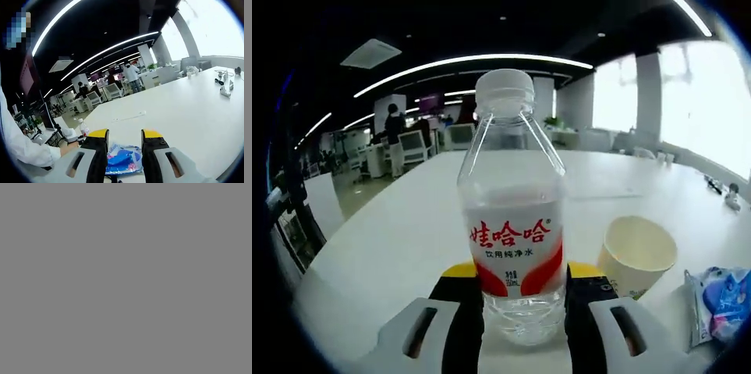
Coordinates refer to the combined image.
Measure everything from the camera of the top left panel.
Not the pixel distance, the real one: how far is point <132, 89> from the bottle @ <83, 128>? The segment joining point <132, 89> and the bottle @ <83, 128> has a length of 281.6 centimeters.
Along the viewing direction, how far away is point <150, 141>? Point <150, 141> appears at a camera distance of 7.2 centimeters.
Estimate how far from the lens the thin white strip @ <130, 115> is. The thin white strip @ <130, 115> lies at roughly 64.3 centimeters from the camera.
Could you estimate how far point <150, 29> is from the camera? The z-distance from the camera to point <150, 29> is 317.3 centimeters.
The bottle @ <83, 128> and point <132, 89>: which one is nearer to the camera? Of the bottle @ <83, 128> and point <132, 89>, the shallower in depth is the bottle @ <83, 128>.
